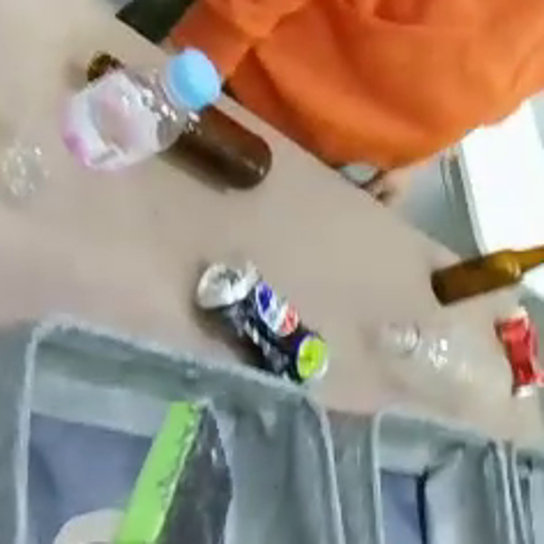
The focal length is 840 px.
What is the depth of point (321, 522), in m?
0.571
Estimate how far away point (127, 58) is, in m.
0.701
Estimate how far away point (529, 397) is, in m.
1.265
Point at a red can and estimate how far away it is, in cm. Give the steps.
Position in the image: (519, 351)
Endpoints: (511, 316), (533, 387)
Span in the image = √((533 − 511)² + (387 − 316)²) = 74 px
True span ≈ 11.5 cm
Depth = focal length × true span ÷ span in the image = 840 × 11.5 ÷ 74 = 130.5 cm
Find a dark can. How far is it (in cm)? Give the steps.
Position in the image: (266, 321)
Endpoints: (205, 269), (321, 377)
Span in the image = √((321 − 205)² + (377 − 269)²) = 158 px
True span ≈ 13.5 cm
Depth = focal length × true span ÷ span in the image = 840 × 13.5 ÷ 158 = 71.8 cm
